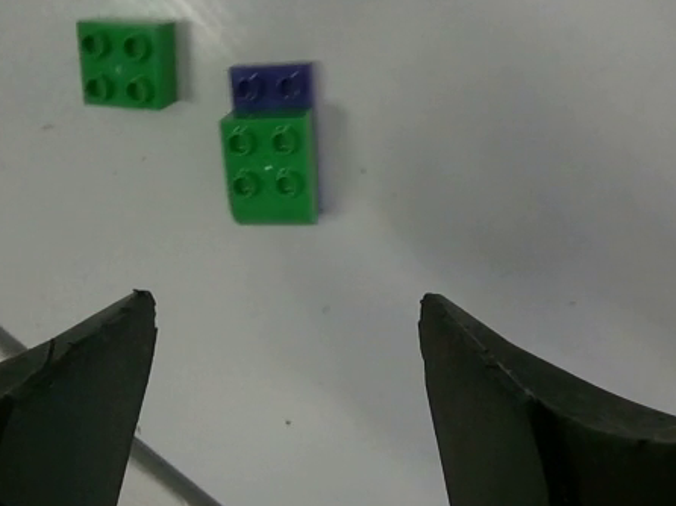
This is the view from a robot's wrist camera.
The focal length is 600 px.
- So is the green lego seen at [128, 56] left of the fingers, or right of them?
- Left
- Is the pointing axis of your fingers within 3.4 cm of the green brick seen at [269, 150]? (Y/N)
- Y
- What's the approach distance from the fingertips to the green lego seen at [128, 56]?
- Around 10.6 cm
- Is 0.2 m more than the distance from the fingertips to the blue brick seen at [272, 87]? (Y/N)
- Y
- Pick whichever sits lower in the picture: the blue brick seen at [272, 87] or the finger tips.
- The finger tips
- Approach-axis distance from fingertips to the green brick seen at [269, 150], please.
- Around 7.9 cm
